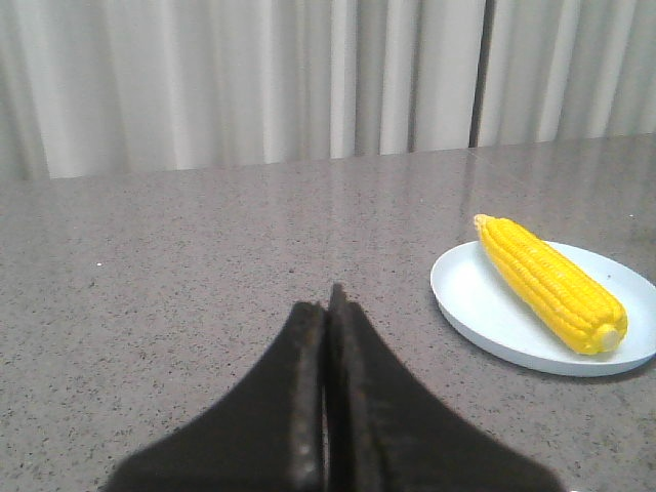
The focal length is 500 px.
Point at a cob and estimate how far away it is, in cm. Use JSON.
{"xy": [584, 315], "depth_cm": 35.1}
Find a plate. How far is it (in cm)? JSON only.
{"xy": [477, 301], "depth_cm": 42.7}
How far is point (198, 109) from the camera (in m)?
0.737
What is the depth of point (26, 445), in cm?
29.9
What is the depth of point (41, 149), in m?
0.716
